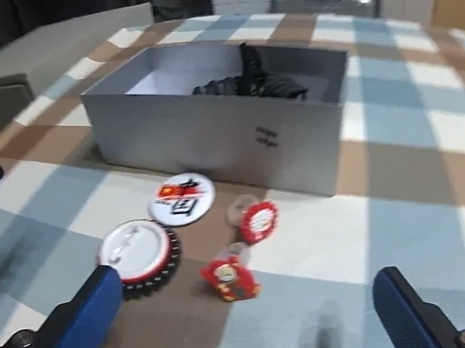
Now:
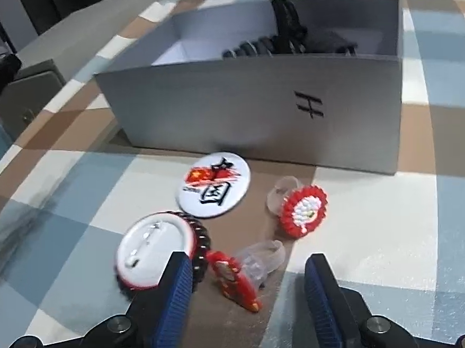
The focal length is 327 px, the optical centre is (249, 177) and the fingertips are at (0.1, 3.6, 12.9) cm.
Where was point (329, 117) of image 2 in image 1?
[281, 149]
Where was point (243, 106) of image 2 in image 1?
[210, 135]
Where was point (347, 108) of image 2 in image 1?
[296, 143]
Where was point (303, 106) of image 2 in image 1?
[262, 138]
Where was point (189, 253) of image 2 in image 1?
[164, 255]
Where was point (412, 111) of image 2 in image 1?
[349, 147]
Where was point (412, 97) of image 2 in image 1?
[350, 135]
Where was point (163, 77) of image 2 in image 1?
[140, 105]
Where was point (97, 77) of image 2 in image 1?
[78, 98]
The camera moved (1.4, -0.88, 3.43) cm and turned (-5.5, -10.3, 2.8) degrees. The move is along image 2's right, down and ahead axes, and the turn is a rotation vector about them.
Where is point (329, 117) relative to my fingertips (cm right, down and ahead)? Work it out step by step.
In image 1: (281, 149)
Lens distortion: too large to triangulate
Depth ≈ 14.3 cm
Right of the camera = (x − centre x) × depth / focal length = (329 − 249) × 14.3 / 327 = 3.5 cm
Down from the camera = (y − centre y) × depth / focal length = (117 − 177) × 14.3 / 327 = -2.6 cm
Offset = (right, down, depth) − fingertips = (3.5, -2.6, 14.3) − (0.1, 3.6, 12.9) = (3.4, -6.2, 1.4) cm
If I closed now, would that point be between the fingertips? no
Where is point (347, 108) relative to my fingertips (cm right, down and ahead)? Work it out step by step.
In image 1: (296, 143)
Lens distortion: too large to triangulate
Depth ≈ 13.5 cm
Right of the camera ≈ 4.3 cm
Down from the camera ≈ -3.0 cm
Offset = (right, down, depth) − fingertips = (4.3, -3.0, 13.5) − (0.1, 3.6, 12.9) = (4.2, -6.6, 0.6) cm
If I closed now, would that point be between the fingertips? no
